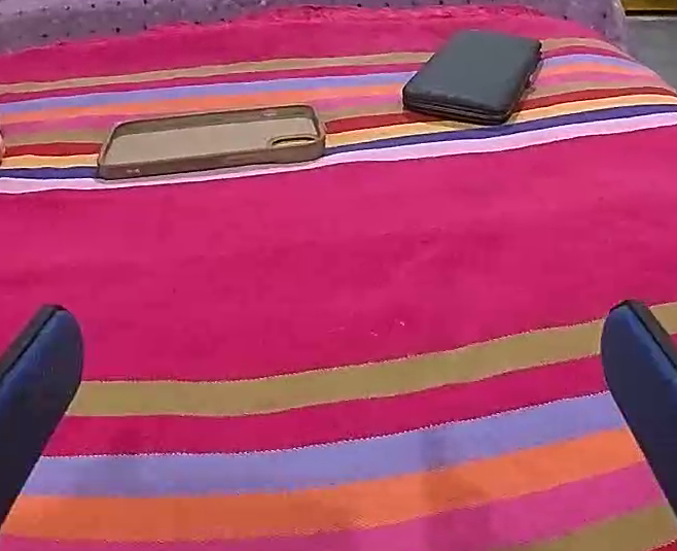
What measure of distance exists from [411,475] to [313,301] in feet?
0.33

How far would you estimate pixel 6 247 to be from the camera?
314mm

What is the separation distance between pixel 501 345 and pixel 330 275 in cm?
8.6

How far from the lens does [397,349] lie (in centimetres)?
25.6

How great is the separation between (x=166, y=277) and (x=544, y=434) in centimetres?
18.2

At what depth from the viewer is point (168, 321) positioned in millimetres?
272

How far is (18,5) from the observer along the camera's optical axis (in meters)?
1.03

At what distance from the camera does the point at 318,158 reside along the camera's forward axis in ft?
1.28

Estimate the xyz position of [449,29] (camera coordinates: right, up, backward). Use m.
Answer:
(0.103, 0.224, -0.549)

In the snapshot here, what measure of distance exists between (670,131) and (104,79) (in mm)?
447

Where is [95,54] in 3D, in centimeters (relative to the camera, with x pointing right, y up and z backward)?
(-22.2, 19.2, -52.0)

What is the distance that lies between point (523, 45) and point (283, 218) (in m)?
0.29

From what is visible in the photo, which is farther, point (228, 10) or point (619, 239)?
point (228, 10)

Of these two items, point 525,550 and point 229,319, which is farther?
point 229,319

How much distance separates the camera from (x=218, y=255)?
0.31 m

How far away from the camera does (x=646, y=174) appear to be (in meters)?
0.35

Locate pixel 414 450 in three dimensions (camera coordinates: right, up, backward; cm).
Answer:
(2.6, -6.2, -21.6)

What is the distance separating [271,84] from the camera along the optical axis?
0.48m

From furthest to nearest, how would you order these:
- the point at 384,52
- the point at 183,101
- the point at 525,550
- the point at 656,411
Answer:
the point at 384,52
the point at 183,101
the point at 525,550
the point at 656,411

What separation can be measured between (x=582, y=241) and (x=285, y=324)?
0.500ft

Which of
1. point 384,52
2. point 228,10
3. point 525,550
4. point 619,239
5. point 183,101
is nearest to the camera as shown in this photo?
point 525,550

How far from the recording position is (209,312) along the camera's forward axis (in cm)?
27.6

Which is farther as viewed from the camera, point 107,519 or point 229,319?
point 229,319
